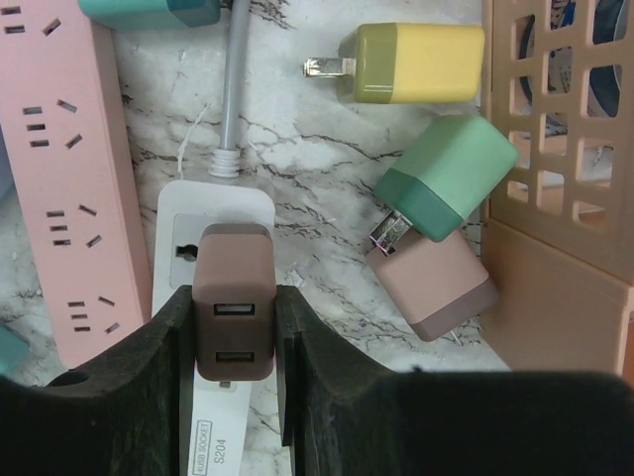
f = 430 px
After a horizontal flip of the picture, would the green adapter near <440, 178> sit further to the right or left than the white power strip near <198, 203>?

left

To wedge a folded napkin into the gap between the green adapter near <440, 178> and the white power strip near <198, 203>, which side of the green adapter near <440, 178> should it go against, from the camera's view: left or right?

left

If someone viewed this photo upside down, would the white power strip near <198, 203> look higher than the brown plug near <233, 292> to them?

no

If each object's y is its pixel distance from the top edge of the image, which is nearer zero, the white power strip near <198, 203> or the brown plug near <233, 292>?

the white power strip

